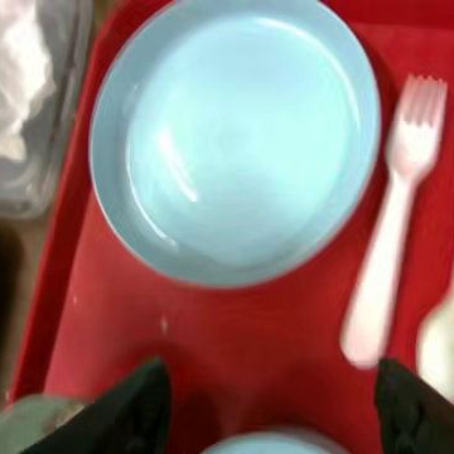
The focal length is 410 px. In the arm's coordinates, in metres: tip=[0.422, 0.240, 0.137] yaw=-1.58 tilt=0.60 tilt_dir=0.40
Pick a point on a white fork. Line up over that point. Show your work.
White fork: at (390, 252)
Going straight down, the gripper lands at: (339, 316)
Gap right in the picture ≈ 0.029 m
Gap up in the picture ≈ 0.035 m
Picture right, in the arm's axes = (cos(yaw), sin(yaw)) = (cos(-1.58), sin(-1.58)) = (-0.009, -1.000)
Picture up, in the arm's axes = (-sin(yaw), cos(yaw)) = (1.000, -0.009)
Move = gap right * picture right + gap up * picture up = 0.029 * (-0.009, -1.000) + 0.035 * (1.000, -0.009) = (0.035, -0.029) m
Target = tip + move = (0.422, 0.240) + (0.035, -0.029) = (0.457, 0.211) m
Distance to move = sqrt(0.035^2 + (-0.029)^2) = 0.045 m
Lined up already (within 0.02 m)? 0.045 >= 0.02, so no
